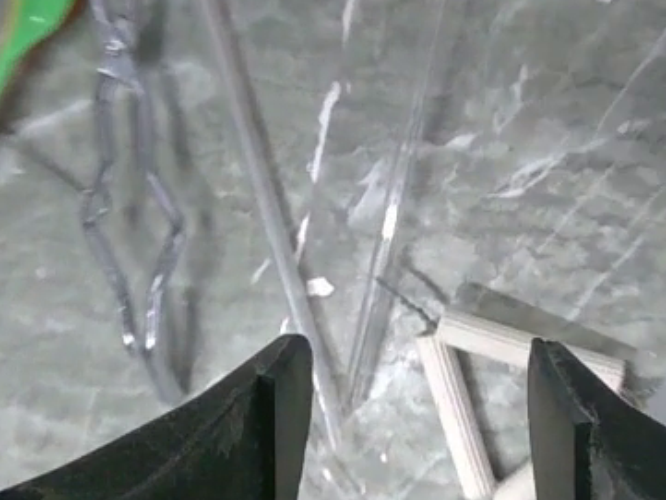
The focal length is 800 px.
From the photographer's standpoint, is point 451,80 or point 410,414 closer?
point 451,80

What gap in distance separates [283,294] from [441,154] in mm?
70

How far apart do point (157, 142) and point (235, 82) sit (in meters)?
0.035

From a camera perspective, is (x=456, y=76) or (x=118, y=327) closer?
(x=456, y=76)

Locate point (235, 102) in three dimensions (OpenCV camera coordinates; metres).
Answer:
(-0.029, -0.045, 0.253)

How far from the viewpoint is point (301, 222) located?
10.01 inches

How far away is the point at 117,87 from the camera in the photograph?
0.879 ft

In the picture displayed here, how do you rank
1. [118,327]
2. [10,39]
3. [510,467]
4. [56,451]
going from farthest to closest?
[56,451] > [118,327] > [10,39] > [510,467]

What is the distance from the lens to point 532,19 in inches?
8.39

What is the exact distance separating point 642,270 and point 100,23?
0.182 metres

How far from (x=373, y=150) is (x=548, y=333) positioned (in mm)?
75

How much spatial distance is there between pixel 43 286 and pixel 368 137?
13.5cm

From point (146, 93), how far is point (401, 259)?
0.097 metres

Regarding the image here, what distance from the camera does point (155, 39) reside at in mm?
259

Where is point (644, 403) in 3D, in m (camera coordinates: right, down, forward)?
(0.092, 0.045, 0.225)

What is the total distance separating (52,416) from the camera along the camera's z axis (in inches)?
12.32

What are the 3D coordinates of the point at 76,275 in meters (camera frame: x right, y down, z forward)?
(-0.087, 0.009, 0.293)

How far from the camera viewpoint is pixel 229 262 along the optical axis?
0.878 ft

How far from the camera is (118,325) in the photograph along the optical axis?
0.291 m

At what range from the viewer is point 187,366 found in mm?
284

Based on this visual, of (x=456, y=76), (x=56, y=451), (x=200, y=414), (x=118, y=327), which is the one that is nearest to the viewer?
(x=200, y=414)

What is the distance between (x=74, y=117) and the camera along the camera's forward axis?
0.277 m

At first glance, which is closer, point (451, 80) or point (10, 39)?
point (451, 80)
